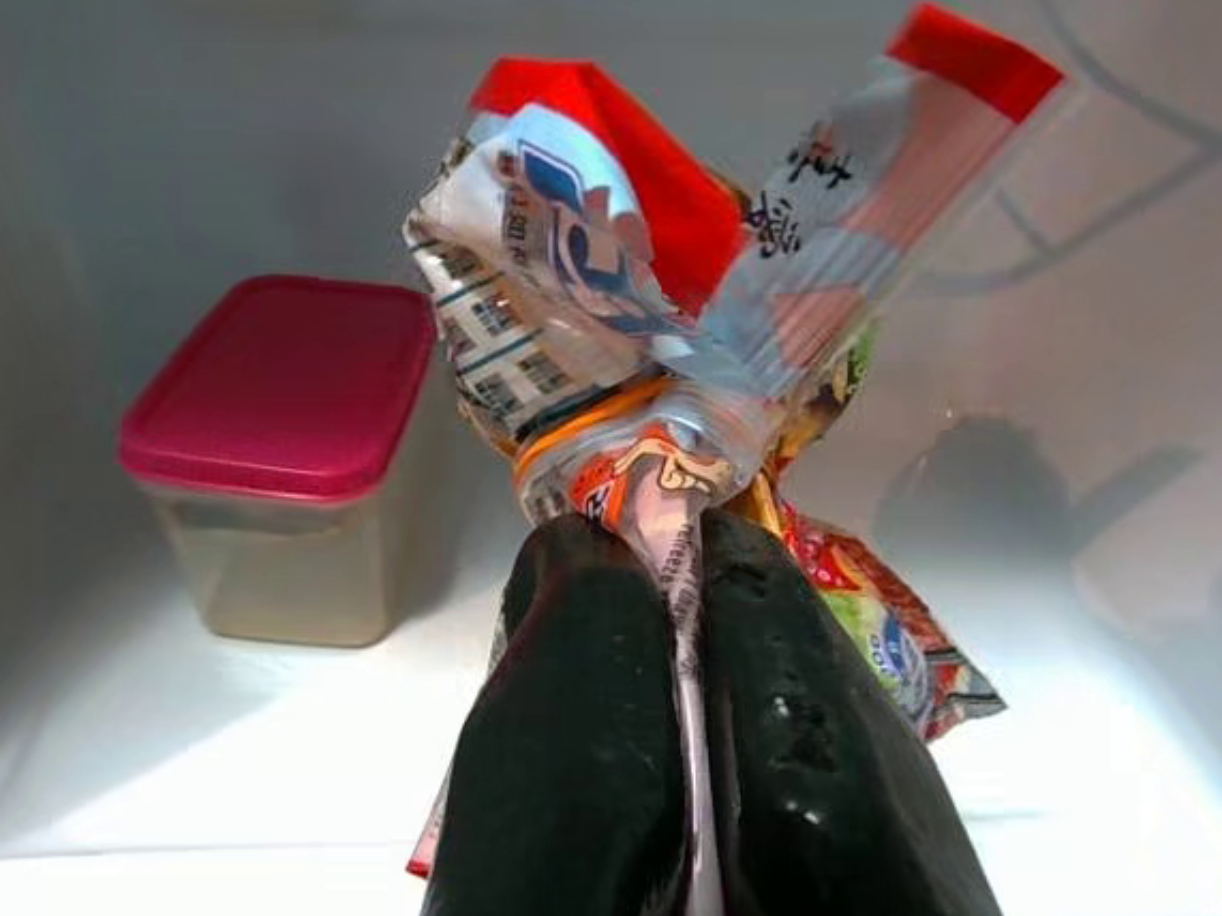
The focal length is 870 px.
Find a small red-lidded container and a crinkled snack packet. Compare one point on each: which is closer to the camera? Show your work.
Small red-lidded container: at (296, 452), depth ≈ 19.1 cm
Crinkled snack packet: at (636, 272), depth ≈ 8.8 cm
Comparison: 8.8 < 19.1
Closer to the camera: crinkled snack packet
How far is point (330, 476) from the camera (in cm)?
19.0
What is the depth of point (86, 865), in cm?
18.4
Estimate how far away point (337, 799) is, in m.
0.198
